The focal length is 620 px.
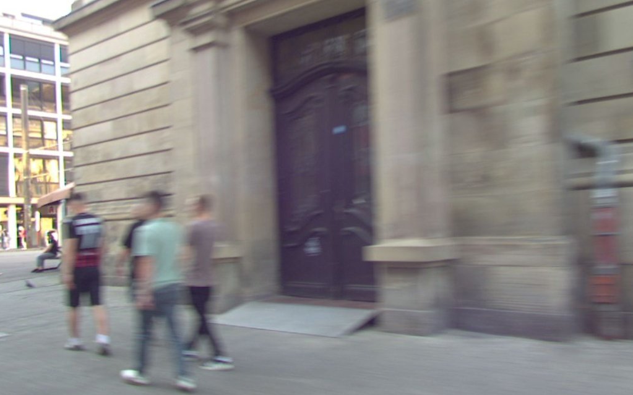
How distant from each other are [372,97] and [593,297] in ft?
12.1

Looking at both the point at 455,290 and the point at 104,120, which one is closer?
the point at 455,290

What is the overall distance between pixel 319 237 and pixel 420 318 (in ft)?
8.11

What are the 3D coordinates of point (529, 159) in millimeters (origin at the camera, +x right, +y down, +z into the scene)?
(2225, -389, 6441)

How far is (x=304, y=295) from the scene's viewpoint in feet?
29.4

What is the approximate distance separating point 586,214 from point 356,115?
3.28 metres

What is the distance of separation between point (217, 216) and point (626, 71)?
4.45 metres

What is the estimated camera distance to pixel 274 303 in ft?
28.6

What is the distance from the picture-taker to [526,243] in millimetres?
6397

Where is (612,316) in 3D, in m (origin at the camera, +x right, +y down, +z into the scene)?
(2.96, 1.15, 6.07)

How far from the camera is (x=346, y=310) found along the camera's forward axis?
763 centimetres

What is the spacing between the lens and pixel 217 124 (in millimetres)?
8949

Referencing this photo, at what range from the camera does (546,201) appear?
6312 millimetres

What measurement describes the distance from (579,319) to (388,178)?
2.51 metres

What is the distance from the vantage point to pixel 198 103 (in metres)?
9.25

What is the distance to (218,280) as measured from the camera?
5.89 metres

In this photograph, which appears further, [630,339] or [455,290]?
[455,290]

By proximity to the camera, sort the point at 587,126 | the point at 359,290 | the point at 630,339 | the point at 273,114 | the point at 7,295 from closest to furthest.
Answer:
the point at 630,339 → the point at 587,126 → the point at 359,290 → the point at 273,114 → the point at 7,295

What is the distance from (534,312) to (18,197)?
2187 inches

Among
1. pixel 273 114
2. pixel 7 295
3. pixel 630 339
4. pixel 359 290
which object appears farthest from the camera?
pixel 7 295

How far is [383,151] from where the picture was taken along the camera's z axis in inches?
288

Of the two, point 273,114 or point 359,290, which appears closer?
point 359,290

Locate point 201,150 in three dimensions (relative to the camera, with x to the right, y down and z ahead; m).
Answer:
(-1.83, -0.73, 9.93)
